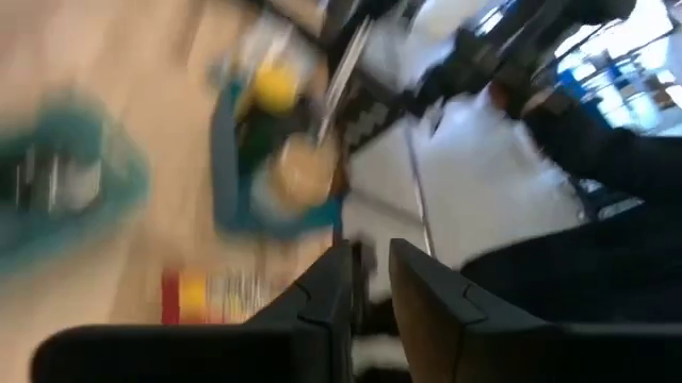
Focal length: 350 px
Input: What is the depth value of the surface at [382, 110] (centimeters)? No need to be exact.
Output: 77 cm.
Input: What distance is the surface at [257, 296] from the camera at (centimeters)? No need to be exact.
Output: 34 cm.
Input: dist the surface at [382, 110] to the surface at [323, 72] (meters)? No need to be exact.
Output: 0.17 m.
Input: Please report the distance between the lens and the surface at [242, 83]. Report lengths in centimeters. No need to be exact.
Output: 40 cm.
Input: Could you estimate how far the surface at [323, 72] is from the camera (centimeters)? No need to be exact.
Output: 68 cm.
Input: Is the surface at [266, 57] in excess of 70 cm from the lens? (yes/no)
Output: No.
